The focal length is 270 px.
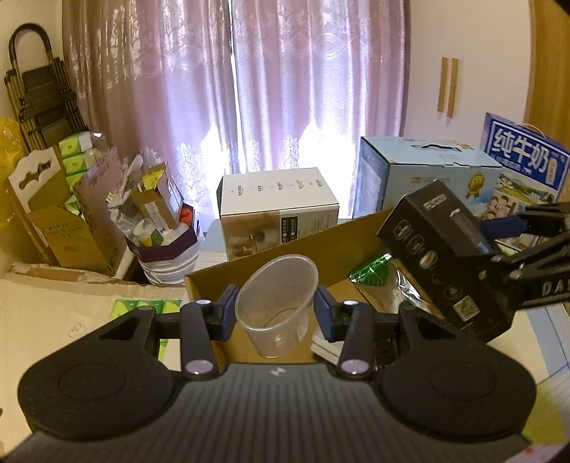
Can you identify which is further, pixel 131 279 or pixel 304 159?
pixel 304 159

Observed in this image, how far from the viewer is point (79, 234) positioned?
74.7 cm

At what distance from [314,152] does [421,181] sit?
1.02 m

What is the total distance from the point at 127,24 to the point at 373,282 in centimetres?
144.4

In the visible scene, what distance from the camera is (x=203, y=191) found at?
1425 millimetres

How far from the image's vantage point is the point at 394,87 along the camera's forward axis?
1.08 m

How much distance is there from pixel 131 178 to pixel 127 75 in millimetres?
669

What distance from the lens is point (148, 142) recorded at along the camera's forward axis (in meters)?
1.25

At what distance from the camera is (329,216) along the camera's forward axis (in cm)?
40.0

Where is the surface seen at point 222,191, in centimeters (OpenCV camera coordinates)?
(-9.3, -6.1, 42.3)

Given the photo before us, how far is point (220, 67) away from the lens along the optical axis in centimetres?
104.5

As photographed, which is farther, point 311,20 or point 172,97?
point 172,97

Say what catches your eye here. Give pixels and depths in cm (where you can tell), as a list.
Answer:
- green foil pouch (373, 272): 41.8 cm
- open cardboard box (321, 236): 34.8 cm
- clear plastic cup (276, 304)

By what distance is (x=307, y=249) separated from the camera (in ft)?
1.15

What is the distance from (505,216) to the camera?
0.44m

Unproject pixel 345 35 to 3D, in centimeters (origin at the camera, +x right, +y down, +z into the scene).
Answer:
(30.4, -88.9, 95.8)

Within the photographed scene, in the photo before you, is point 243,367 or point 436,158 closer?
point 243,367

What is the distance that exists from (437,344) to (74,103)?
1.81m
